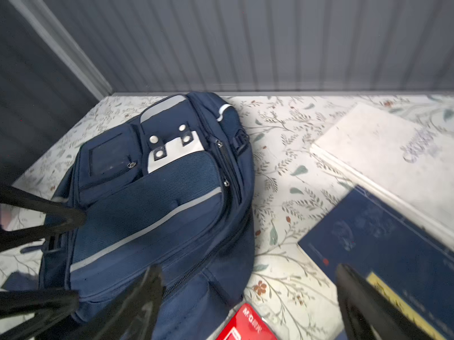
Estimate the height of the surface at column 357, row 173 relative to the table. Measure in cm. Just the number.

1.6

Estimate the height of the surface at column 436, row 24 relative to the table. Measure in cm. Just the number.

10.1

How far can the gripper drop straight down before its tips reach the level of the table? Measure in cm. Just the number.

18.4

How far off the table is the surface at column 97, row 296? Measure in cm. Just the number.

5.4

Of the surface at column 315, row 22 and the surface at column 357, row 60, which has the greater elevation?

surface at column 315, row 22

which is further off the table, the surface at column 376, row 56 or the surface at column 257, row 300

surface at column 376, row 56

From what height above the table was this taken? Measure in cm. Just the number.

28.7

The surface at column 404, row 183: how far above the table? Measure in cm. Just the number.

1.7

